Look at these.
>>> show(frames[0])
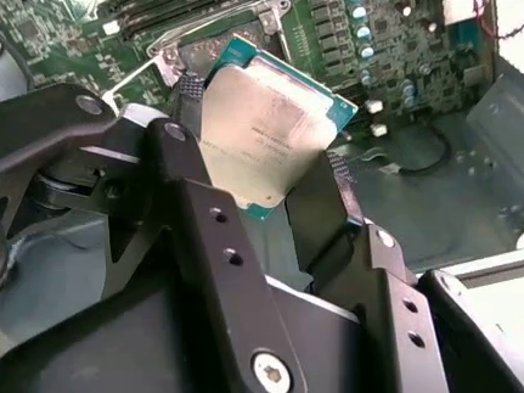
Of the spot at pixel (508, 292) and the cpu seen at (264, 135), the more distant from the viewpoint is the spot at pixel (508, 292).
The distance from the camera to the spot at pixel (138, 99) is 0.348 m.
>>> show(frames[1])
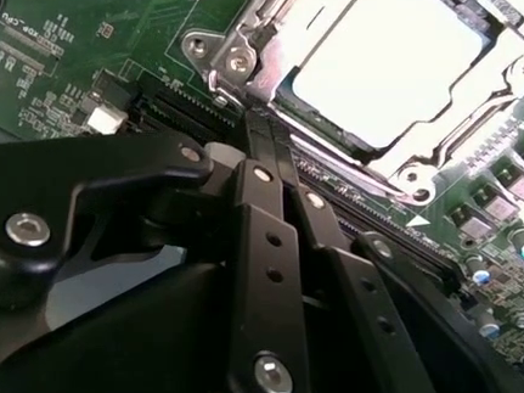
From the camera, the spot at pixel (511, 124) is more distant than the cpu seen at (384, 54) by 0.023 m.
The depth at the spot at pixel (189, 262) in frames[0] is 0.076 m.
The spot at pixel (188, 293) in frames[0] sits 0.074 m from the camera.
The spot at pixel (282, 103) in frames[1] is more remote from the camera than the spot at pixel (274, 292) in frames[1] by 0.072 m.
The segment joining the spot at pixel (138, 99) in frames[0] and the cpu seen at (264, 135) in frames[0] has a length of 0.228 m.
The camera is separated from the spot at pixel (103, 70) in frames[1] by 0.146 m.
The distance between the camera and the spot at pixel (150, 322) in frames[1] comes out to 0.072 m.
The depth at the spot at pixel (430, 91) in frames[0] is 0.358 m.
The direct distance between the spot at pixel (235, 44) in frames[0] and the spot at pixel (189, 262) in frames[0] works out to 0.080 m.
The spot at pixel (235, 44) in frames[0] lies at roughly 0.135 m from the camera.
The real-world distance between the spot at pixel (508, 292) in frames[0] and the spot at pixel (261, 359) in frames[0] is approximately 0.240 m.
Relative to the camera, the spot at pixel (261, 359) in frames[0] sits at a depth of 0.064 m.
